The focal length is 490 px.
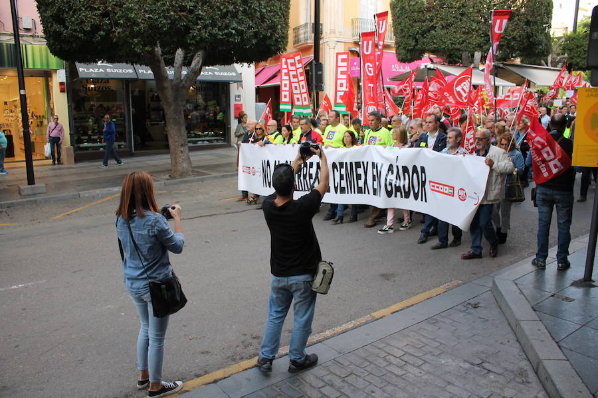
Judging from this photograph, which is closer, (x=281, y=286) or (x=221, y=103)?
(x=281, y=286)

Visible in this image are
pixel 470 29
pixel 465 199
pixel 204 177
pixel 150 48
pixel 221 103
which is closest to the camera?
pixel 465 199

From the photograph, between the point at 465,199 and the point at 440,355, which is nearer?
the point at 440,355

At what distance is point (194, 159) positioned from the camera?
1911cm

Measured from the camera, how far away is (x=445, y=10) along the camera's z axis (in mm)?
18344

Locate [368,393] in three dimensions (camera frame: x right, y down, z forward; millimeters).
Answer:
(508, 1428, 3621)

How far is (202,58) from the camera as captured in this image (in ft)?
44.4

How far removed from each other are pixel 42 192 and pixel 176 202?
3845 millimetres

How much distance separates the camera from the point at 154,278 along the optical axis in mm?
3514

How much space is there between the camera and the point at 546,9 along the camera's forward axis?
18781 millimetres

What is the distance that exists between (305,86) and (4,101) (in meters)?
14.3

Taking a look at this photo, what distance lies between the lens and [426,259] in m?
6.81

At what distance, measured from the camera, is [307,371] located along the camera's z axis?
3936mm

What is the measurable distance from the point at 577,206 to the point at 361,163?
4.70 metres

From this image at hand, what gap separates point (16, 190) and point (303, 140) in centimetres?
837

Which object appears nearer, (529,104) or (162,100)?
(529,104)

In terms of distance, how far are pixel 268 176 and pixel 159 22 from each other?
465cm

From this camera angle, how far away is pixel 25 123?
11758 mm

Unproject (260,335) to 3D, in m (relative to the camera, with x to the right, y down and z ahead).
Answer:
(-0.36, 1.29, 4.63)

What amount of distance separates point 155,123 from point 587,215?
17.6 meters

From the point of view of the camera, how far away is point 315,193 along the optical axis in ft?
12.3

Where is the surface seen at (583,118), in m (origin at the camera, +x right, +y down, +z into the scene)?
(2.95, -0.84, 5.14)

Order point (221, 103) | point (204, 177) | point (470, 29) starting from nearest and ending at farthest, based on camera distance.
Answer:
point (204, 177) → point (470, 29) → point (221, 103)
